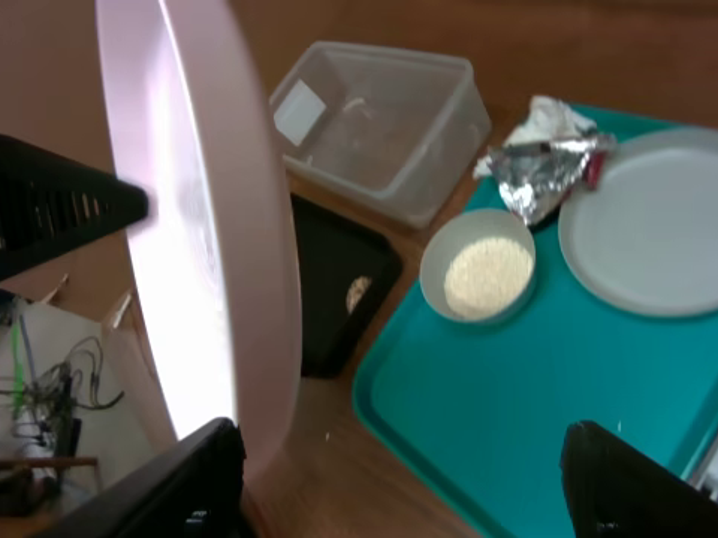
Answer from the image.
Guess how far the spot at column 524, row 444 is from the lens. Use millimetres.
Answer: 411 mm
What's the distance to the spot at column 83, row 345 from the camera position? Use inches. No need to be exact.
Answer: 108 in
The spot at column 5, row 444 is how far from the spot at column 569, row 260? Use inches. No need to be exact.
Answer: 116 in
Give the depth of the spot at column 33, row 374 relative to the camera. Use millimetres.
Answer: 2867 mm
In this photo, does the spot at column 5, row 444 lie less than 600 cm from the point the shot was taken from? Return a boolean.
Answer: true
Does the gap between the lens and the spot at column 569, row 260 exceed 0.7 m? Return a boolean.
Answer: false
